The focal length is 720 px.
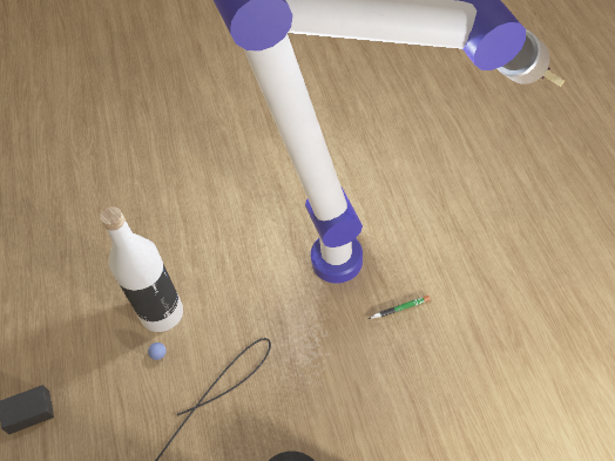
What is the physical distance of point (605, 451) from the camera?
1105 mm

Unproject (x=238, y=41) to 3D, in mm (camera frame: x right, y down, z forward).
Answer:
(-75, -209, 801)

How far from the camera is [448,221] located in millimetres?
1366

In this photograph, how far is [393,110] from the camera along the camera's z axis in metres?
1.534

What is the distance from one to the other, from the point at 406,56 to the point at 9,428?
1084 millimetres

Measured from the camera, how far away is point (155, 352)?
4.048 feet

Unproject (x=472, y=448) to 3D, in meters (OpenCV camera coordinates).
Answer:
(0.259, 0.343, 1.125)

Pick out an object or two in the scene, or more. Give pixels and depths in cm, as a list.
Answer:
- bottle [141,275]: 113.2 cm
- box [25,409]: 119.2 cm
- pen [401,306]: 126.2 cm

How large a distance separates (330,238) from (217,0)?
487 millimetres

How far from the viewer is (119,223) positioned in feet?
3.465

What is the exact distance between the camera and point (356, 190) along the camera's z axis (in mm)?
1423

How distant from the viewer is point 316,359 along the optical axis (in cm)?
123.1

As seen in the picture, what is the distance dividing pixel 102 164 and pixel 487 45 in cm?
92.1

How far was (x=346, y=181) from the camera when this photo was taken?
143.8 cm
